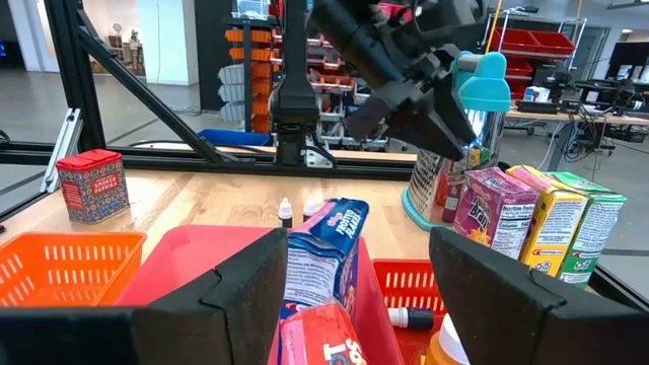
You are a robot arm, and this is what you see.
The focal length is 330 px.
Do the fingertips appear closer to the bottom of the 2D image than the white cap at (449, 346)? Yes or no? no
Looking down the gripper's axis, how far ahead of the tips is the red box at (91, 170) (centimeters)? 29.0 centimeters
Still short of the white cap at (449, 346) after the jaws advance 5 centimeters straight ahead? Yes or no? no
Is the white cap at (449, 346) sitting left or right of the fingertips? right
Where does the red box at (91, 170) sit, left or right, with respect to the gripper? left
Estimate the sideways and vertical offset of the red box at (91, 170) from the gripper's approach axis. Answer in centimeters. 30.8 centimeters to the left; 7.1 centimeters down
